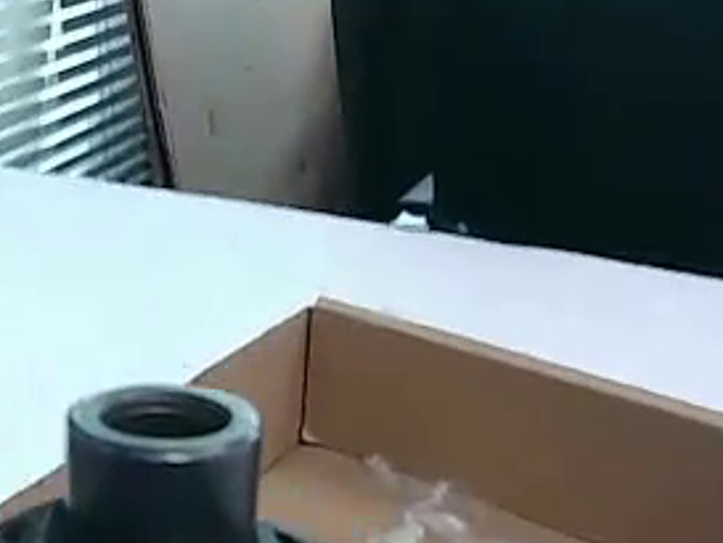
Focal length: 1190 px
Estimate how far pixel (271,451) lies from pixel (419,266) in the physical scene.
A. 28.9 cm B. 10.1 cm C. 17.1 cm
C. 17.1 cm
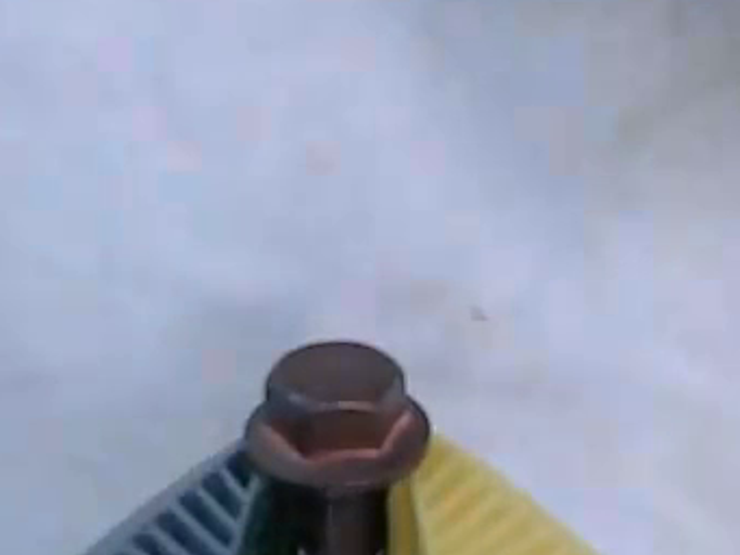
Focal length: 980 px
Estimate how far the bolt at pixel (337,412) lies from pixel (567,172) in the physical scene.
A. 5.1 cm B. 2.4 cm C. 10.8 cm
A. 5.1 cm
